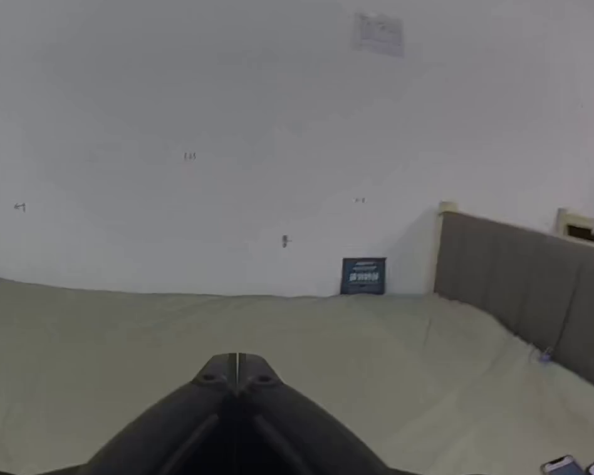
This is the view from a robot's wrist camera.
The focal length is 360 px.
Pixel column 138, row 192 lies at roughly 109.3 centimetres from the camera.
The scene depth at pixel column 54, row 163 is 100.8 centimetres.
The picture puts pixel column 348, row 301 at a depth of 117.5 centimetres.
